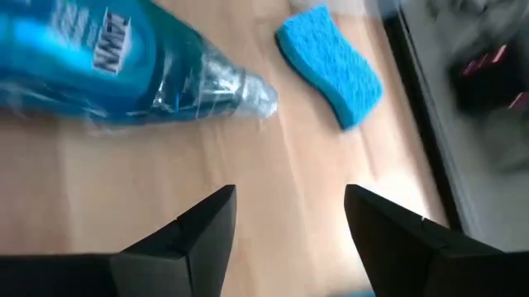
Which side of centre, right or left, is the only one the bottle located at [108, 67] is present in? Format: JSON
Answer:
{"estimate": "left"}
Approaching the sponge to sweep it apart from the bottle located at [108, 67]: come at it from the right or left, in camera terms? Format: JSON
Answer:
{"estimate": "left"}
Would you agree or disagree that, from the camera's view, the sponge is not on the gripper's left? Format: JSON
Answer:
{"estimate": "agree"}
